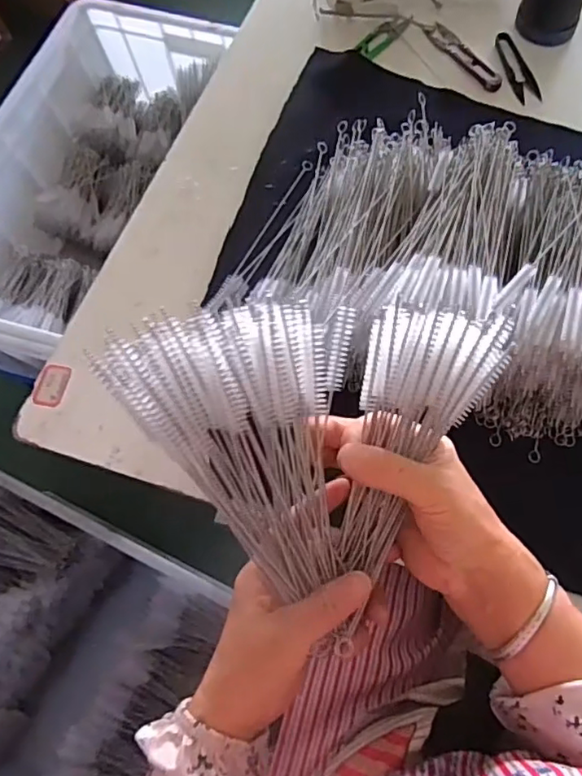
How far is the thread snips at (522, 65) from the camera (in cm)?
64.1
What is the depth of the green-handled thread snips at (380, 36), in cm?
65.6
